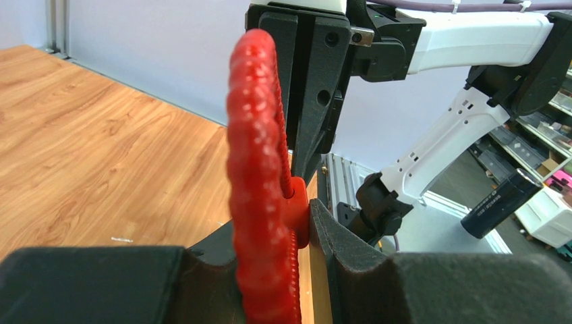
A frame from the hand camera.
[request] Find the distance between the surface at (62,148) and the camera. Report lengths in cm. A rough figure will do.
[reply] The camera is 45 cm from the surface at (62,148).
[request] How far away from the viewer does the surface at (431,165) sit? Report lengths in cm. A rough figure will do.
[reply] 45 cm from the camera.
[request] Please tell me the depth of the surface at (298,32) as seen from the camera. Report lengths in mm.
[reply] Around 168 mm.
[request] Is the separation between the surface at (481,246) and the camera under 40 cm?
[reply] No.
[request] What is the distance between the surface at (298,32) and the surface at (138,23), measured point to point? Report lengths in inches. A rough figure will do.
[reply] It's about 26 in.
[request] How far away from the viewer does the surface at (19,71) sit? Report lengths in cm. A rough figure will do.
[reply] Roughly 55 cm from the viewpoint.
